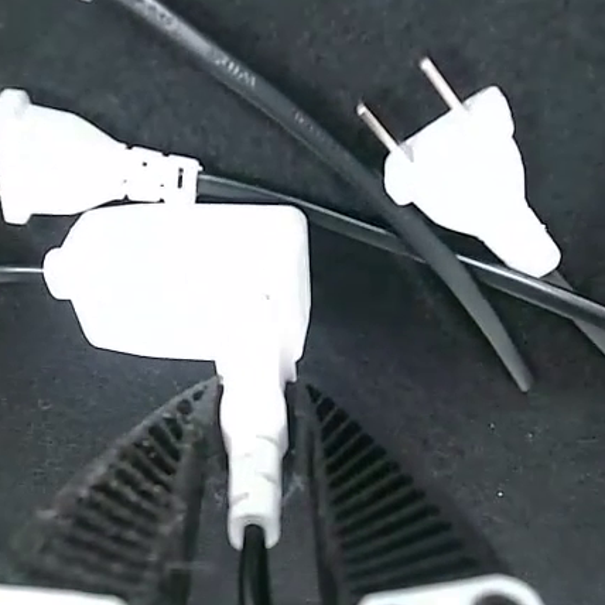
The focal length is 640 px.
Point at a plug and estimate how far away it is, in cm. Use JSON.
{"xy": [61, 167], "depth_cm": 13.1}
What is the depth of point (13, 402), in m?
0.186
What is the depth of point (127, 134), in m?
0.131
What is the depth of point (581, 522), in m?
0.193
